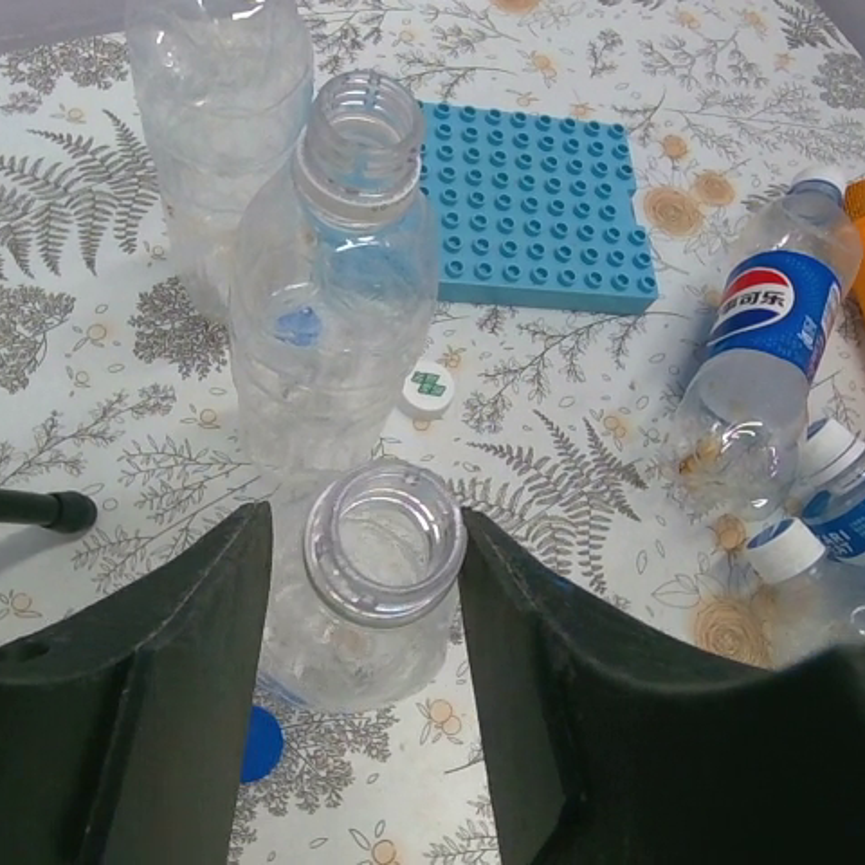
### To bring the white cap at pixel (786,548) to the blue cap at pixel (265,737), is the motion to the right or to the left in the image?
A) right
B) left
B

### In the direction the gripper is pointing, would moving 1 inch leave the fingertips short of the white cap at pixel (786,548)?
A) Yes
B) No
A

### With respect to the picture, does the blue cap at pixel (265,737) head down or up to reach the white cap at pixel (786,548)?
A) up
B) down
A

